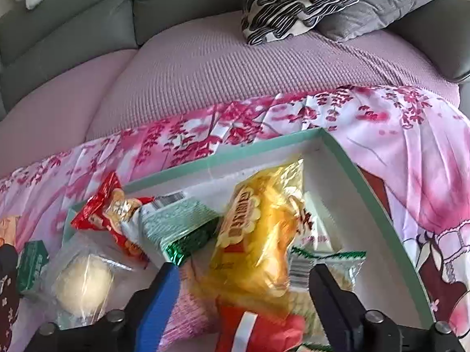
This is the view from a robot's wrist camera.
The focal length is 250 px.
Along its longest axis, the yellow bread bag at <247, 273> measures 9.0 centimetres.
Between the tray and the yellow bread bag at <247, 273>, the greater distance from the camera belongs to the tray.
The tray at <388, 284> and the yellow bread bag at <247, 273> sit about 11.5 centimetres from each other.
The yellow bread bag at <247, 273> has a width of 4.7 centimetres.
